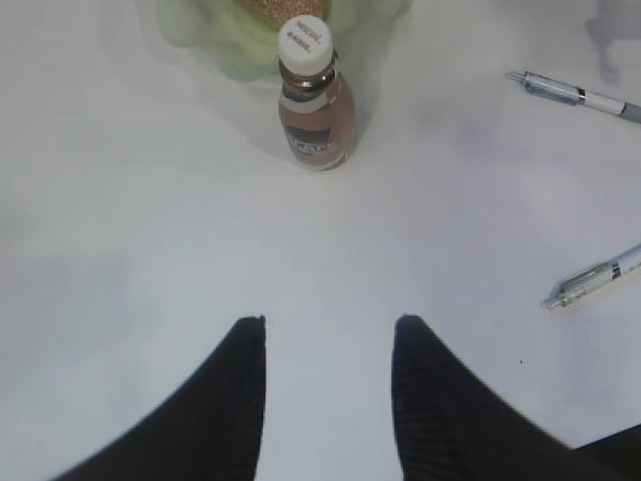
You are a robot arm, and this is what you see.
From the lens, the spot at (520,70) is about 46.5 cm away.
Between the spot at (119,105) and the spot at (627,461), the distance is 50.2 cm.
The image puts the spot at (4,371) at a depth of 45.3 cm.
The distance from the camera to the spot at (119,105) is 49.1 cm.
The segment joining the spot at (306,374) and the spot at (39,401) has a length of 21.7 cm.
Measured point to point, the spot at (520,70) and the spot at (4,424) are 51.8 cm apart.
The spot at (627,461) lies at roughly 40.4 cm from the camera.
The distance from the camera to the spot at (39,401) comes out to 44.6 cm.
